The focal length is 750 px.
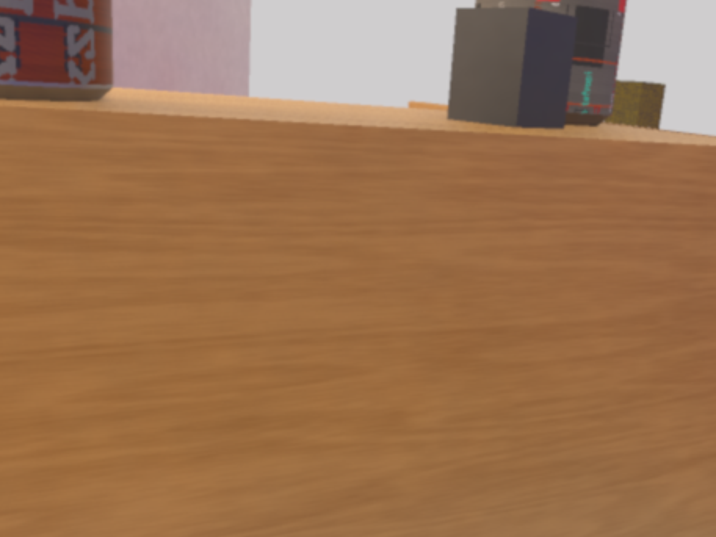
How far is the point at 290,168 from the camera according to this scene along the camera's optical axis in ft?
0.685

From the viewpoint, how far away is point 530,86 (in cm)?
27.4

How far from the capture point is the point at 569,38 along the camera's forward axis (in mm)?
282

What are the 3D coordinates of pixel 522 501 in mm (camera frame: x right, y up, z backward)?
(60, -84, -268)

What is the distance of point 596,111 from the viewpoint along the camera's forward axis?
33.9 centimetres

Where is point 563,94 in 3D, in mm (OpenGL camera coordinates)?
(80, 68, -287)

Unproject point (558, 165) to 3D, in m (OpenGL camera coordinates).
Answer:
(0.065, 0.033, -0.238)

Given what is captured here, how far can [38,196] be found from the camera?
19.0 centimetres

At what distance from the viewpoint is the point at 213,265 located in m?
0.208

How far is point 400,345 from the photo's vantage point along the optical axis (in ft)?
0.769

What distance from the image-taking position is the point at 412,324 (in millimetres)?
234

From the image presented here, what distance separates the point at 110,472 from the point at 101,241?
0.064m

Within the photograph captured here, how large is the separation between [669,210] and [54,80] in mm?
199

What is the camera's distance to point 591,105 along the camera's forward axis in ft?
1.105
